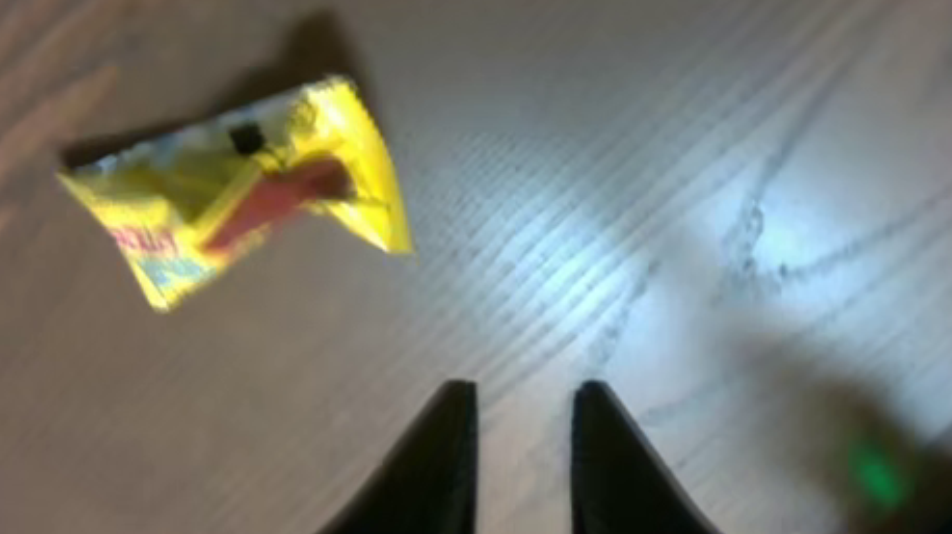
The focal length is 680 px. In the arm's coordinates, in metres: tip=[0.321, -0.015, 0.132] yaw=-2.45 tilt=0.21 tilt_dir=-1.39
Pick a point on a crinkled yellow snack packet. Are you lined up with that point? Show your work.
Crinkled yellow snack packet: at (190, 196)
Going straight down, the gripper lands at: (475, 163)
Offset right in the picture ≈ -0.083 m
Offset up in the picture ≈ 0.000 m
Picture right, in the arm's axes = (cos(yaw), sin(yaw)) = (cos(-2.45), sin(-2.45)) = (-0.770, -0.638)
Picture up, in the arm's axes = (-sin(yaw), cos(yaw)) = (0.638, -0.770)
Move = offset right × picture right + offset up × picture up = -0.083 × (-0.770, -0.638) + 0.000 × (0.638, -0.770) = (0.064, 0.053) m
Target = tip + move = (0.321, -0.015) + (0.064, 0.053) = (0.385, 0.038) m
Distance to move = √(0.064² + 0.053²) = 0.083 m
Lined up (within 0.02 m)? 0.083 ≥ 0.02, so no
